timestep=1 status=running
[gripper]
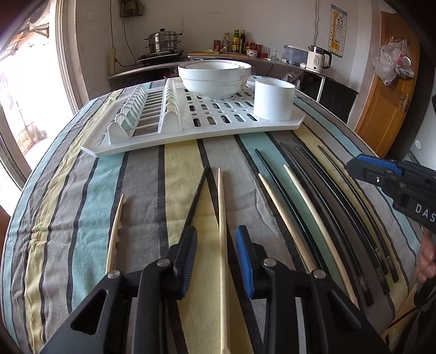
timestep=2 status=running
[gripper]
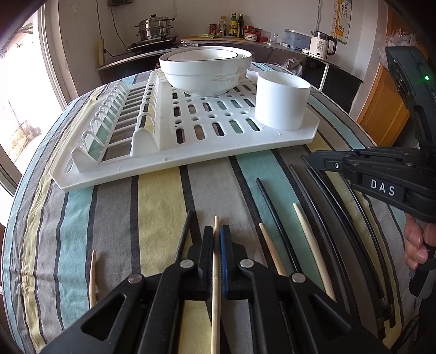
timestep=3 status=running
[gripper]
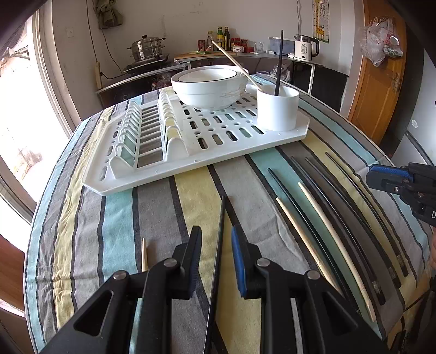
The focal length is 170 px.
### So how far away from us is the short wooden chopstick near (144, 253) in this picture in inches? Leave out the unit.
5.7

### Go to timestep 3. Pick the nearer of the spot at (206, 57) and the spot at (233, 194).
spot at (233, 194)

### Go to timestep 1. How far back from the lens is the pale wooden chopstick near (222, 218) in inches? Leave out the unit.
5.6

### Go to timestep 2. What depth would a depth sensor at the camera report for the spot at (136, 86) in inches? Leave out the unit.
11.9

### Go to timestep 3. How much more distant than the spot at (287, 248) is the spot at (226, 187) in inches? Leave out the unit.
2.1

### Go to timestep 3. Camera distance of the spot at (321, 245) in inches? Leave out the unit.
5.3

